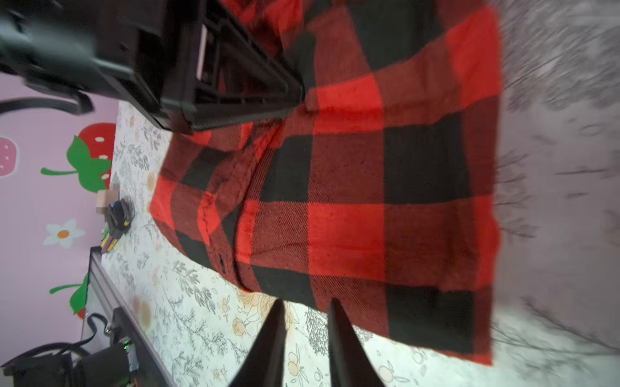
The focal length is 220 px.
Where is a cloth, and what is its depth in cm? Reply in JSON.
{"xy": [339, 202], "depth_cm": 13.0}
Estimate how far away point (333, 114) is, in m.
0.139
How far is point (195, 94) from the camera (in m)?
0.118
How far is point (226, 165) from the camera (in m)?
0.172
